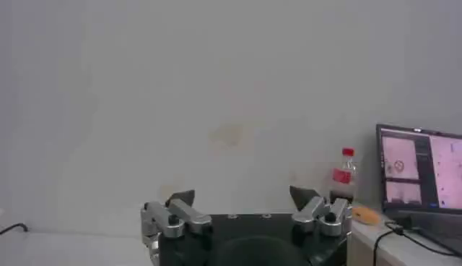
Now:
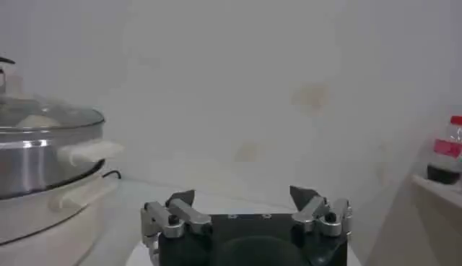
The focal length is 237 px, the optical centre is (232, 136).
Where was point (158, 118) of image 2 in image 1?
[71, 163]
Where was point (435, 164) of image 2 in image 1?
[335, 189]
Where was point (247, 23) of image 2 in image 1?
[160, 68]
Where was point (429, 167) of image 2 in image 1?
[331, 192]
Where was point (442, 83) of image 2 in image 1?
[334, 120]
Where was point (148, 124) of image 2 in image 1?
[60, 170]
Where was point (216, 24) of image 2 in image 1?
[129, 69]
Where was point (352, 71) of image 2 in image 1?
[260, 111]
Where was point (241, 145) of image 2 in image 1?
[162, 185]
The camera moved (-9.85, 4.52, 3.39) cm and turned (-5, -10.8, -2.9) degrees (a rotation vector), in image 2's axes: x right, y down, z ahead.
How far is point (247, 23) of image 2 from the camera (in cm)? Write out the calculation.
Same point in image 1: (160, 68)
Lens distortion: small
Without the rotation = (160, 68) rotated by (5, 10.8, 2.9) degrees = (209, 46)
Shift in x = 209 - 247 = -38 px
Pixels from centre = 209 - 232 = -23 px
Depth = (focal length · move right - pixels from centre · move ahead) / shift = (237 · (-9.85) - (-23) · 3.39) / (-38) = (-2334.45 - (-77.97)) / (-38) = -2256.48 / (-38) = 59.4 cm
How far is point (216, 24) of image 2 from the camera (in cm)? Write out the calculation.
Same point in image 1: (129, 69)
Lens distortion: small
Without the rotation = (129, 69) rotated by (5, 10.8, 2.9) degrees = (180, 47)
Shift in x = 180 - 216 = -36 px
Pixels from centre = 180 - 232 = -52 px
Depth = (focal length · move right - pixels from centre · move ahead) / shift = (237 · (-9.85) - (-52) · 3.39) / (-36) = (-2334.45 - (-176.28)) / (-36) = -2158.17 / (-36) = 59.9 cm
